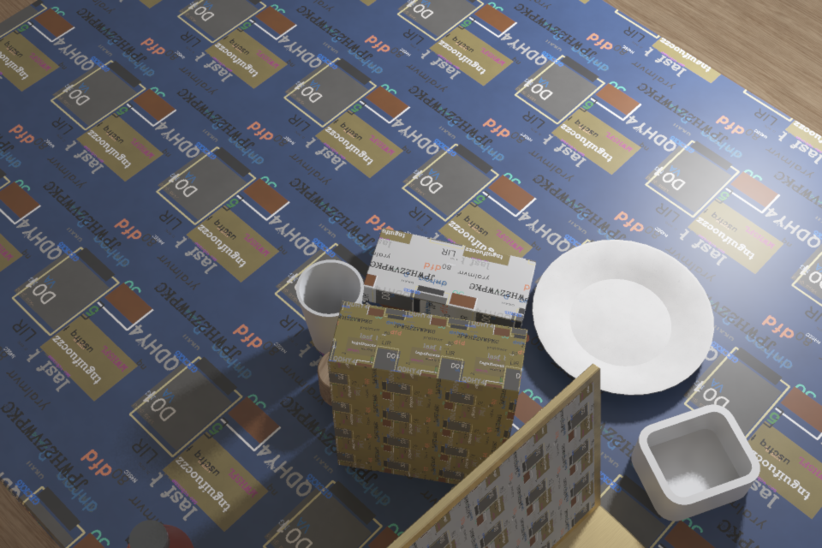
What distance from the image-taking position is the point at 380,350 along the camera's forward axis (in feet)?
3.04

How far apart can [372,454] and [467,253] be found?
255 millimetres

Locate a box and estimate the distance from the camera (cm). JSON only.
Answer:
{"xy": [448, 279], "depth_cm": 117.9}

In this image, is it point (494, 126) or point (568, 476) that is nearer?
point (568, 476)

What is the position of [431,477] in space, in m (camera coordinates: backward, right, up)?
(-1.079, 0.020, -0.195)

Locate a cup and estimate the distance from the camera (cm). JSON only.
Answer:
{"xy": [327, 297], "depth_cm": 115.2}

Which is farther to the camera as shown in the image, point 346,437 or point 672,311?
point 672,311

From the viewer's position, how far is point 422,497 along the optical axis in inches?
42.40

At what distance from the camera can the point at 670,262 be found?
1206mm

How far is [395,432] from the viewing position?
101.0 centimetres

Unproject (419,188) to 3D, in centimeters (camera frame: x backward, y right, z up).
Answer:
(-127.9, 1.0, 9.7)

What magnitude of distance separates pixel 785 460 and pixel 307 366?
1.584ft

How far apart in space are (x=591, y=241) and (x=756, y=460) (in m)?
0.31

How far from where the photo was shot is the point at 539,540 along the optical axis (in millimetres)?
1000

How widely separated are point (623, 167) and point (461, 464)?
1.450ft

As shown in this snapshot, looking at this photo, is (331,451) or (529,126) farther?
(529,126)

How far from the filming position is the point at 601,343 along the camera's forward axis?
3.828 ft

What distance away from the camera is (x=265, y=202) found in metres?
1.27

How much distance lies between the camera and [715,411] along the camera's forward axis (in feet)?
3.56
